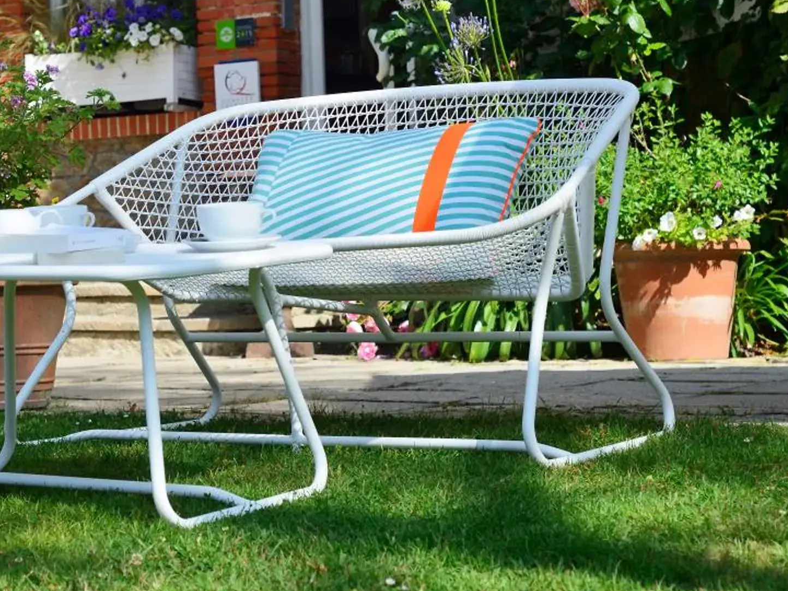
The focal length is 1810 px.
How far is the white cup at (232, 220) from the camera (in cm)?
288.7
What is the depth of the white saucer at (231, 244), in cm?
282.8
